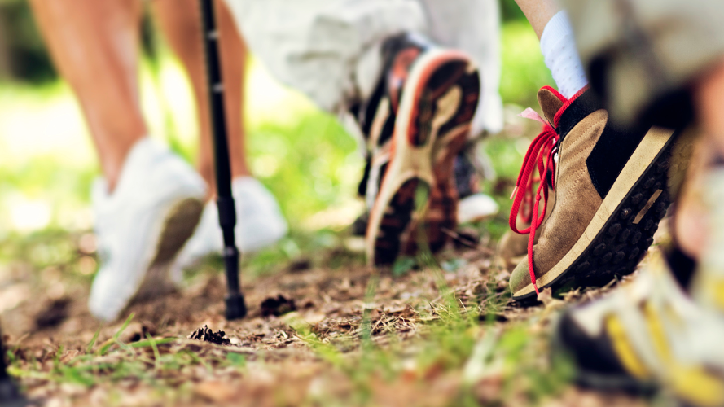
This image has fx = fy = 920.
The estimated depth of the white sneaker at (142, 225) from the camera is 47.6 inches.
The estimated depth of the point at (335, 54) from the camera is 48.1 inches.
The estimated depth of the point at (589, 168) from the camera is 33.0 inches.
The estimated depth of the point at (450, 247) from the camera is 48.0 inches.
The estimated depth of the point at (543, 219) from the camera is 34.7 inches.
